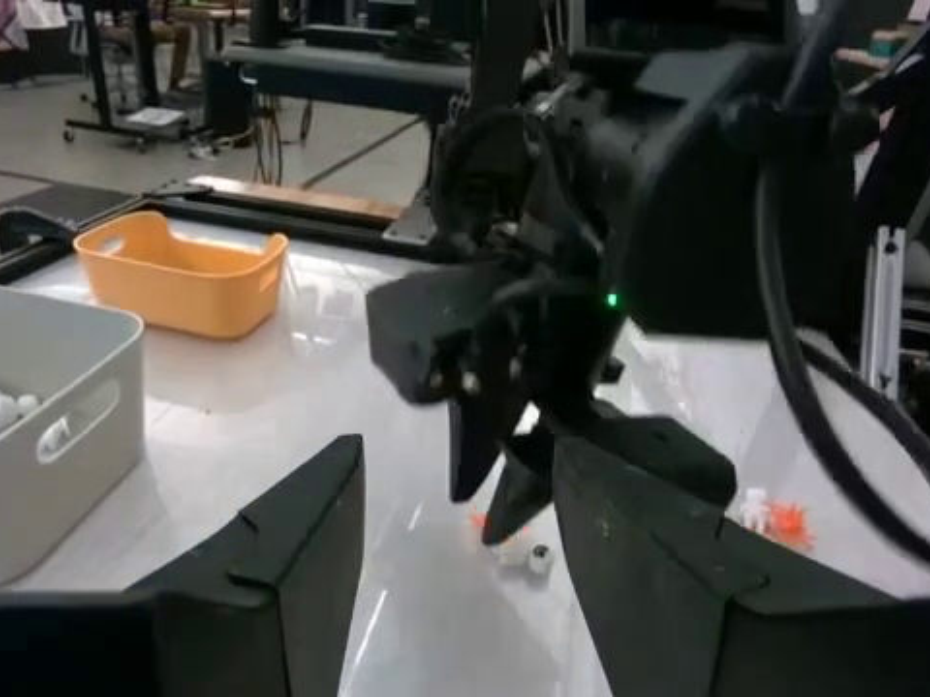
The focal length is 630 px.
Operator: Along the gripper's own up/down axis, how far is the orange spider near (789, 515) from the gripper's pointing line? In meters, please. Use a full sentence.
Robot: Aligning the fingers with the orange spider near (789, 515), as seen in the wrist camera, takes a vertical move of 0.143m down.
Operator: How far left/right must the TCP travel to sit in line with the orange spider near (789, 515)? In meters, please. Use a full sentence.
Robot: The lateral offset of the orange spider near (789, 515) from the gripper fingertips is 0.198m to the right.
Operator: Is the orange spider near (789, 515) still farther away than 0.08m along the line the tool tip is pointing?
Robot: Yep.
